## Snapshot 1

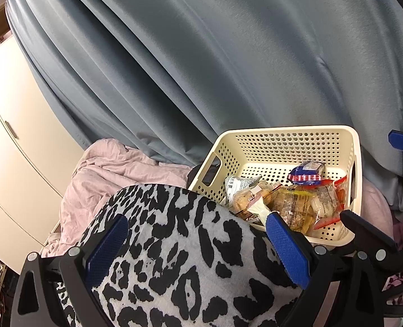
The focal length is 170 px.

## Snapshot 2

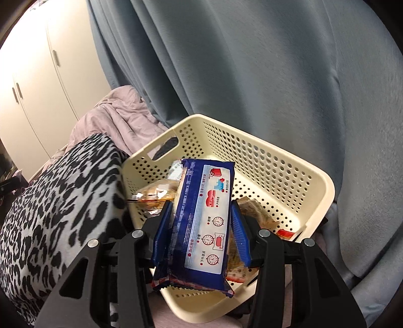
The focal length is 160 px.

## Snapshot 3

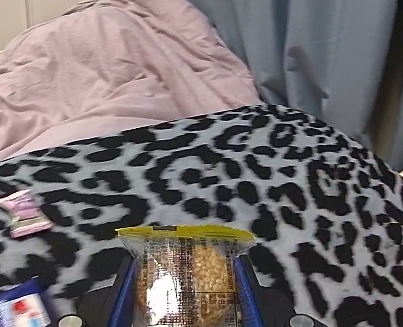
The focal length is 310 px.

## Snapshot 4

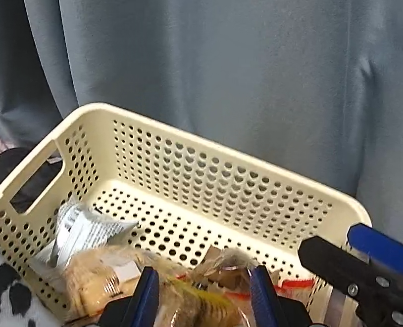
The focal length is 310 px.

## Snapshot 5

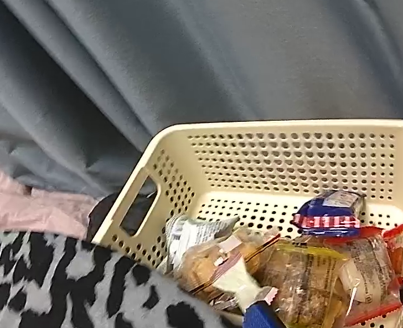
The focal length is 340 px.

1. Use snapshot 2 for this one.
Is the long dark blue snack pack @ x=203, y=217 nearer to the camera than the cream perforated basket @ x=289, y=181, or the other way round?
long dark blue snack pack
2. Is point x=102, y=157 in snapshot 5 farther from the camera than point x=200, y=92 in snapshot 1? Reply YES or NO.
YES
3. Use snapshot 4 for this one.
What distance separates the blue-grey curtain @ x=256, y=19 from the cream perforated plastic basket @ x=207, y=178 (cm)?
14.8
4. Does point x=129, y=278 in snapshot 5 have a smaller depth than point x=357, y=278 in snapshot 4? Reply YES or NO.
NO
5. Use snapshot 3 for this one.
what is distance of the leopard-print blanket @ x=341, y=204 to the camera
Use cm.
27.7
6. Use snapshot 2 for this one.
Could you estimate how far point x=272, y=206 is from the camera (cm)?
22.5
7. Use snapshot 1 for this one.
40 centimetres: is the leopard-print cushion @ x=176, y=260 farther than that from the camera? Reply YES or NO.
NO
